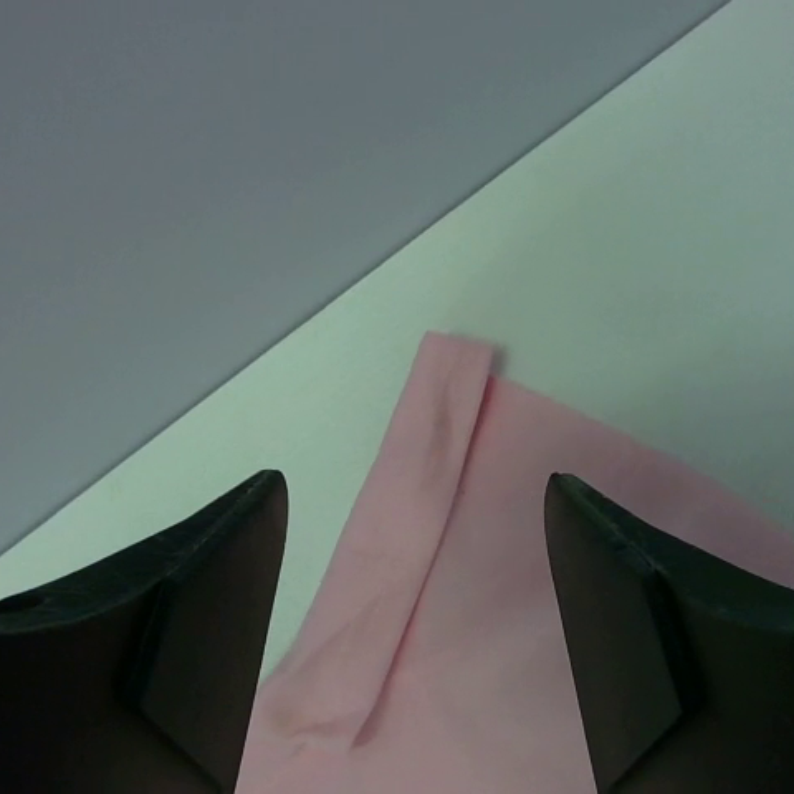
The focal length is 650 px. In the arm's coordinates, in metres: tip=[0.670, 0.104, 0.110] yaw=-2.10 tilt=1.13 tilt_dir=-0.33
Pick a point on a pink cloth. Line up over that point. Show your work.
Pink cloth: pixel (424, 679)
Where the gripper would land: (510, 501)
Error right in the picture ≈ -0.033 m
Error up in the picture ≈ -0.063 m
Picture right, in the arm's axes = (cos(yaw), sin(yaw)) = (cos(-2.10), sin(-2.10)) = (-0.505, -0.863)
Picture up, in the arm's axes = (-sin(yaw), cos(yaw)) = (0.863, -0.505)
Move = error right × picture right + error up × picture up = -0.033 × (-0.505, -0.863) + (-0.063) × (0.863, -0.505) = (-0.038, 0.060) m
New position = tip + move = (0.670, 0.104) + (-0.038, 0.060) = (0.632, 0.164) m
Distance to move = √((-0.038)² + 0.060²) = 0.071 m
Lined up already (within 0.02 m)? 0.071 ≥ 0.02, so no
